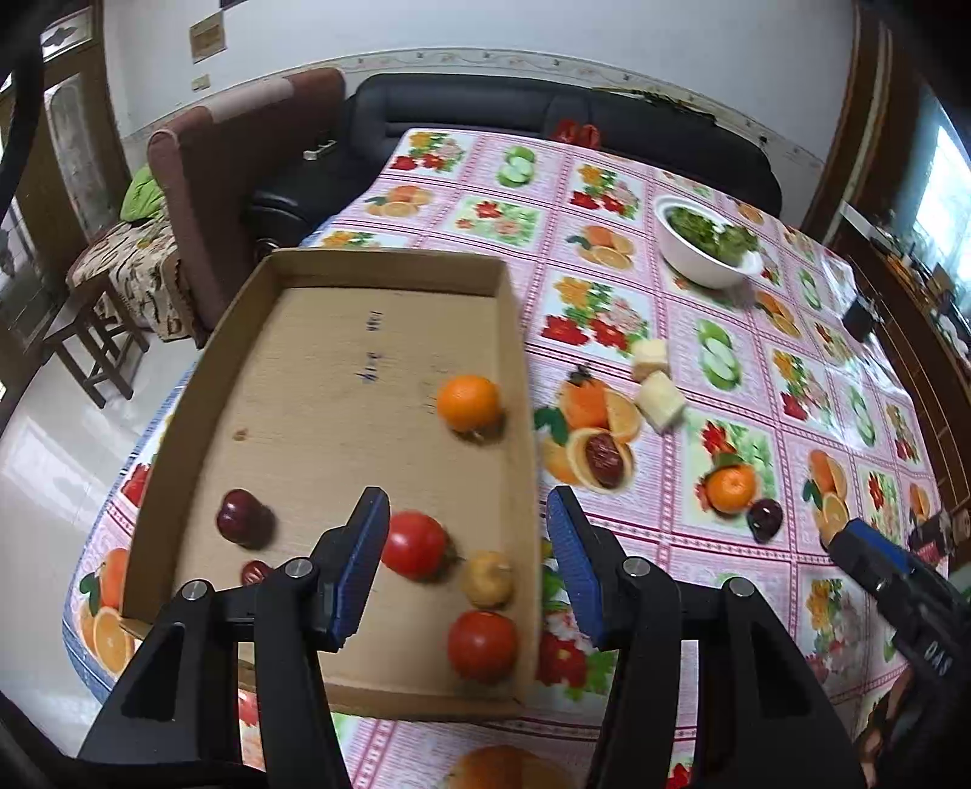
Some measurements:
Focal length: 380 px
Question: Would a finger opening of 0.02 m be wide enough for the tangerine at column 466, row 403?
Answer: nope

Question: To get to the tangerine in this view, which way must the cardboard box at column 308, row 401 slide, left or right?
Answer: right

Question: quick one: does the tomato at column 483, row 642 move right or left to get to the cardboard box at column 308, row 401?
Answer: left

Question: The cardboard box at column 308, row 401 doesn't move, so does the tomato at column 483, row 642 have to travel farther from the camera or closer to the camera to get to it?
Answer: farther

Question: in the photo, does the tangerine have to go down or up to get to the tomato at column 483, row 642?
Answer: down

Question: To drag the tomato at column 483, row 642 across to the cardboard box at column 308, row 401, does it go up or down in the image?
Answer: up

Question: Look at the tomato at column 483, row 642. Is the tangerine closer to the camera than that, or farther?
Answer: farther

